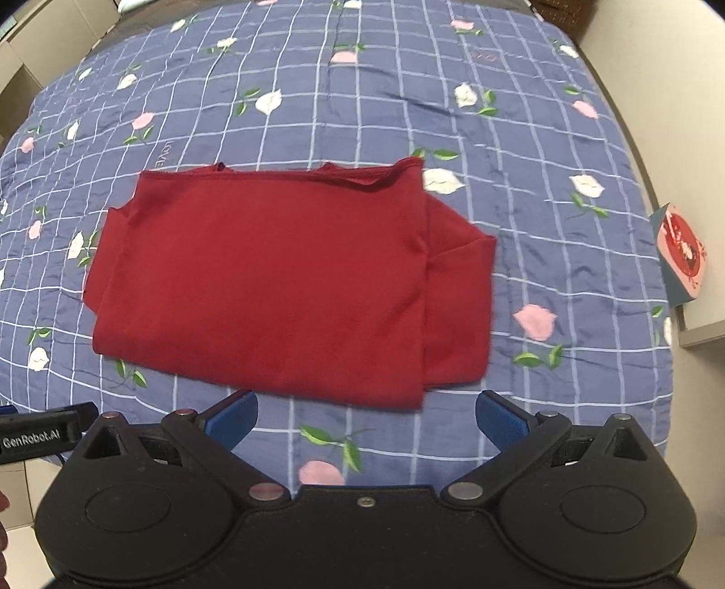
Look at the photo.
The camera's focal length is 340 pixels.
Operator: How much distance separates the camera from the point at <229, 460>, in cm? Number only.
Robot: 6.5
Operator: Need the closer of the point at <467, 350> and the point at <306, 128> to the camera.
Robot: point at <467, 350>
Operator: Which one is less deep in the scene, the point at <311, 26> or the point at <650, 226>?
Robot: point at <650, 226>
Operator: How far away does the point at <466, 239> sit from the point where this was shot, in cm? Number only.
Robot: 35.3
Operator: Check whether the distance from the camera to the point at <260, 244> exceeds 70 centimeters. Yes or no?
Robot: No.
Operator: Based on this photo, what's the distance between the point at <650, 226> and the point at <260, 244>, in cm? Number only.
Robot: 56.4
